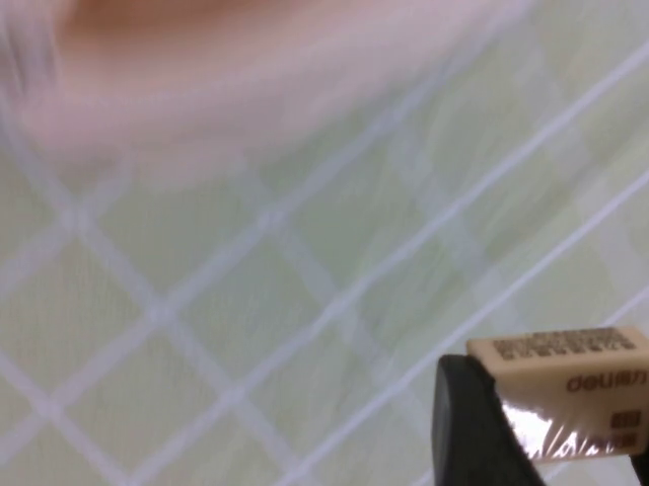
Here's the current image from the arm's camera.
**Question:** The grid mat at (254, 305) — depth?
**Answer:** roughly 22.3 centimeters

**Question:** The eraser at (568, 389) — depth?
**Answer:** roughly 10.5 centimeters

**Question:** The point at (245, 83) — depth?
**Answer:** roughly 20.3 centimeters

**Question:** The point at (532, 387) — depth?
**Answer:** roughly 10.4 centimeters

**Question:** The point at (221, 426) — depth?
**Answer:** roughly 23.1 centimeters

